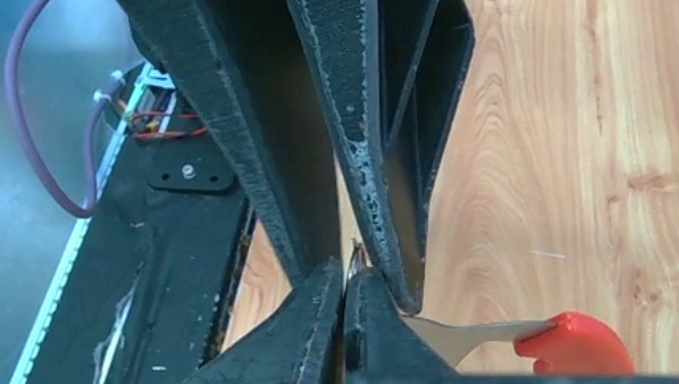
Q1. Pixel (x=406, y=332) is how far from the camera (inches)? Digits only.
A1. 4.0

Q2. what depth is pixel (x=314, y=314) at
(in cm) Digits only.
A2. 10.9

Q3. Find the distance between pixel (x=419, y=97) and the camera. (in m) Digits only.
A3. 0.173

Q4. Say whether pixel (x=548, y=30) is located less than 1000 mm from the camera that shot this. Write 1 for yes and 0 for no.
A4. 1

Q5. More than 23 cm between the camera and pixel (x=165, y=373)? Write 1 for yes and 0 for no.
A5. 1

